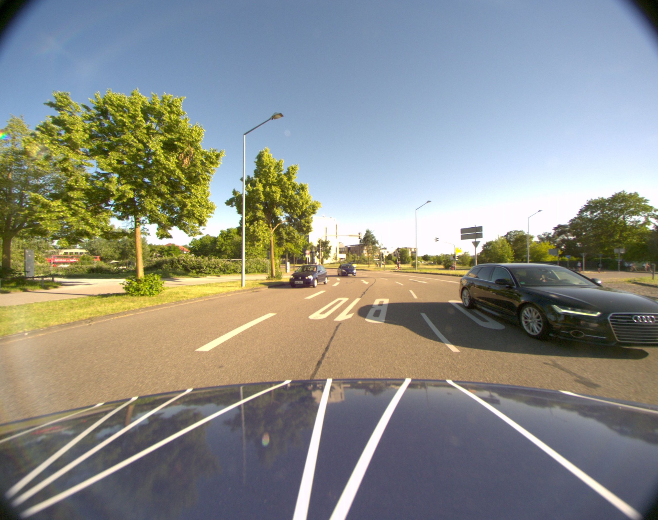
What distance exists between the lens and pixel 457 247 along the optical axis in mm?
45071

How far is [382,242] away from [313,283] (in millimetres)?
53978

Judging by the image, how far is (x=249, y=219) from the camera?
17140mm

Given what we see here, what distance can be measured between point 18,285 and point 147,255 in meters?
77.2

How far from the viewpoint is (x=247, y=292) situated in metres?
12.9

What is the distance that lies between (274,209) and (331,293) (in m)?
11.5

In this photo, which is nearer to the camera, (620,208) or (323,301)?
(323,301)

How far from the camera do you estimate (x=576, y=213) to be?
66.4m

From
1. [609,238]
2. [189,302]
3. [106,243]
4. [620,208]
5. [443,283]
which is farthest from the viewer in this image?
[609,238]

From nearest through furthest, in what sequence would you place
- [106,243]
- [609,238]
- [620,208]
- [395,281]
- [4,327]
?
[4,327] < [106,243] < [395,281] < [620,208] < [609,238]

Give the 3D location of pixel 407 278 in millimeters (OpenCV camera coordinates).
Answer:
(8194, 1903, 24230)

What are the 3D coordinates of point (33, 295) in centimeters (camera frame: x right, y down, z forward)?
(-1362, 163, 1081)

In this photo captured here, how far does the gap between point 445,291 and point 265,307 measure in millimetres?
9719

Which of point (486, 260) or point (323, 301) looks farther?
point (486, 260)

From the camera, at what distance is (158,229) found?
1204cm

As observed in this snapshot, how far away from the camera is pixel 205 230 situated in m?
12.8

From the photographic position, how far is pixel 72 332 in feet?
18.9

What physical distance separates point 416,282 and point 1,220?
2408 cm

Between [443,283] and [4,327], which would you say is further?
[443,283]

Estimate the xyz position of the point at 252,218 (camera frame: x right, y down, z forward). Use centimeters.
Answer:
(-568, -306, 1733)

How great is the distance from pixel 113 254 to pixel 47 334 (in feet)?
291

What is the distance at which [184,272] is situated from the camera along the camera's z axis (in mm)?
26214

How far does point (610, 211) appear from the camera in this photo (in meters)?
58.5
